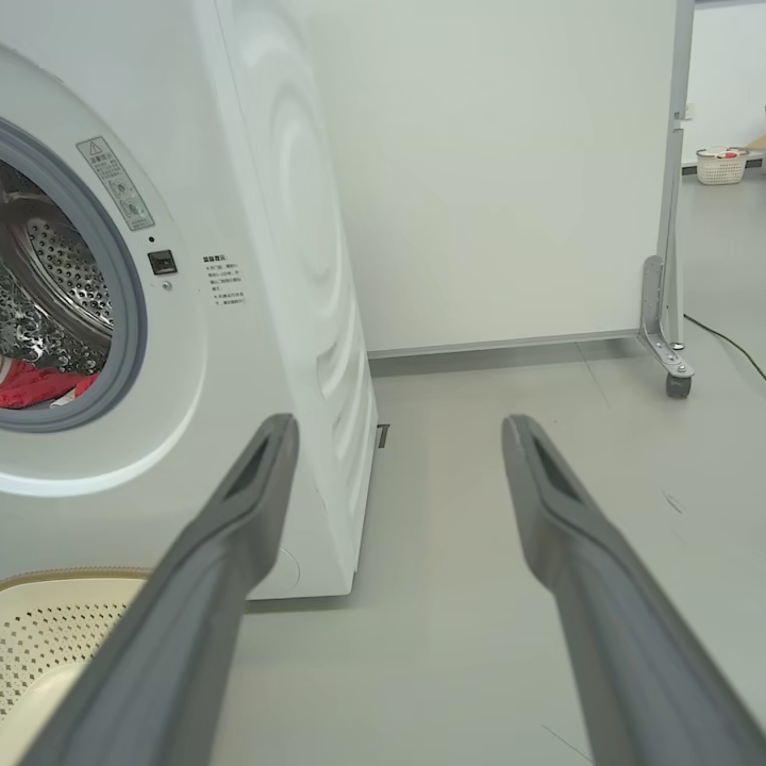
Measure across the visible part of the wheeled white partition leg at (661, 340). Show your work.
Actual size ≈ 25.9 cm
Opposite edges: (642, 270), (677, 397)
Size in pixels = √((677 − 642)² + (397 − 270)²) = 132 px
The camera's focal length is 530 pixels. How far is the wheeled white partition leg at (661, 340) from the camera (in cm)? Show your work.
Distance from the camera = focal length × actual size ÷ size in pixels = 530 × 25.9 ÷ 132 = 104.0 cm
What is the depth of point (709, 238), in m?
1.757
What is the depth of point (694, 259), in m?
1.596
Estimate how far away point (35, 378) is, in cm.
59.3
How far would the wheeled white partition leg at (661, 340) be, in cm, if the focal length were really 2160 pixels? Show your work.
Distance from the camera = focal length × actual size ÷ size in pixels = 2160 × 25.9 ÷ 132 = 423.8 cm
